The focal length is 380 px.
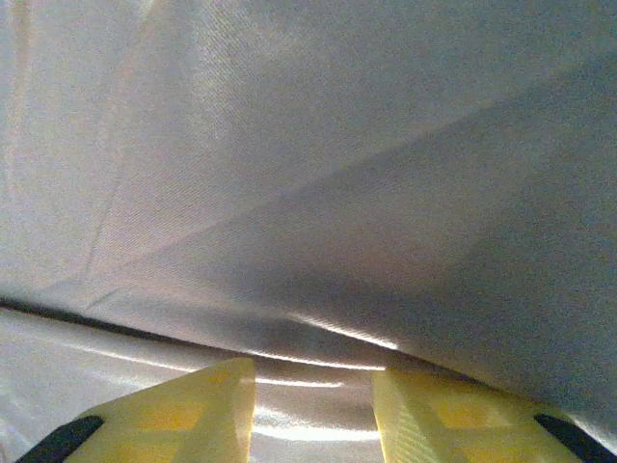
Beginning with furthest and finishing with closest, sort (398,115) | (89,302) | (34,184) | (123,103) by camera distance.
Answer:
(89,302) → (34,184) → (123,103) → (398,115)

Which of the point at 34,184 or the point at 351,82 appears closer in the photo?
the point at 351,82

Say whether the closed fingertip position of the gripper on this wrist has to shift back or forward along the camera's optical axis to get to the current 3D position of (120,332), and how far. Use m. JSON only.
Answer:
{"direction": "forward", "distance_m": 0.047}

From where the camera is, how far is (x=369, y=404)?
0.320ft

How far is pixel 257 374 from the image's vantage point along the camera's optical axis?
0.112 meters

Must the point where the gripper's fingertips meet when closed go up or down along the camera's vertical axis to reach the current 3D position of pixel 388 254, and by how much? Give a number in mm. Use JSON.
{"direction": "up", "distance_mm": 31}

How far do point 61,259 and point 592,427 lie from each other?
6.19 inches

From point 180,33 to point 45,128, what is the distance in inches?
2.24

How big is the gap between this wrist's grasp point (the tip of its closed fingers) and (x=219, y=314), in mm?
33

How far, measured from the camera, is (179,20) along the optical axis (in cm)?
6.8

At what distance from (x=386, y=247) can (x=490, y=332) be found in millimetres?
26

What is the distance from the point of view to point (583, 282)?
0.060 meters

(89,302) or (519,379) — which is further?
(89,302)

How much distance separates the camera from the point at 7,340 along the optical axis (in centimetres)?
19.9

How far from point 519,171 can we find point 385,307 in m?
0.038

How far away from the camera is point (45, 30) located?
8.3 cm

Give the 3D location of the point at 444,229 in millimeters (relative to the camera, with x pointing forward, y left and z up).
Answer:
(66, -24, 1)

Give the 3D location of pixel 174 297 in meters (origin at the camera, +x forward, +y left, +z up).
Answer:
(0.113, 0.041, -0.019)

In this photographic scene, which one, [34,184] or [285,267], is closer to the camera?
[285,267]

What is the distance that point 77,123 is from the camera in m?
0.094

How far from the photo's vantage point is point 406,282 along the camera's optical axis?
0.245 ft

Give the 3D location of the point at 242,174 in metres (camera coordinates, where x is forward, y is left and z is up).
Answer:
(0.079, 0.014, 0.013)

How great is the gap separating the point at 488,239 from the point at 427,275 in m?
0.013

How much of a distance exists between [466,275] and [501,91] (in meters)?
0.032

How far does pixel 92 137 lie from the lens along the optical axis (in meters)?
0.094

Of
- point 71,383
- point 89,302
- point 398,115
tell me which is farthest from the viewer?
point 71,383

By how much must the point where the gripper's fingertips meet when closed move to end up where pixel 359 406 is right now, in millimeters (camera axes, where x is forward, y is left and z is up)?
(7, -12, -11)
